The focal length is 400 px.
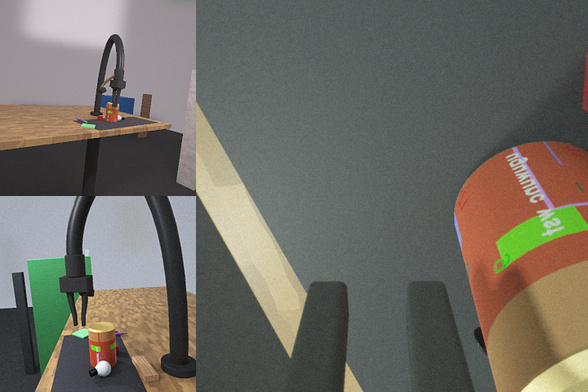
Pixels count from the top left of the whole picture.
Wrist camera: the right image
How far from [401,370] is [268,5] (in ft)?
0.78

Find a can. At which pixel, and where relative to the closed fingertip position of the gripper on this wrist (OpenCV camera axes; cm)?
(548, 268), offset (5.1, -0.6, 2.1)

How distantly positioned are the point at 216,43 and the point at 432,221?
0.426ft

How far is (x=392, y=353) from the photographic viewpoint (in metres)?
0.27

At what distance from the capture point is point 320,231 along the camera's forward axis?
21.4 cm

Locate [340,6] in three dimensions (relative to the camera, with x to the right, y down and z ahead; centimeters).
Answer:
(-2.0, -7.3, 15.5)

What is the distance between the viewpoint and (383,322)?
0.25 m

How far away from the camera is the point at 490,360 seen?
5.45 inches

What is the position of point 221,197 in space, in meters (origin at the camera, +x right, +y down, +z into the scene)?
(-0.087, 0.001, 0.202)

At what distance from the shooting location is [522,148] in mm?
181

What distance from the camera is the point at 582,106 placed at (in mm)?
180

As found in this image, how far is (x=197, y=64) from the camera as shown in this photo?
0.17 meters

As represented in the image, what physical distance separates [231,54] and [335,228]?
3.87 inches

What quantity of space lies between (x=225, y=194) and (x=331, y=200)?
5.4cm

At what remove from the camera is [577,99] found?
7.01 inches
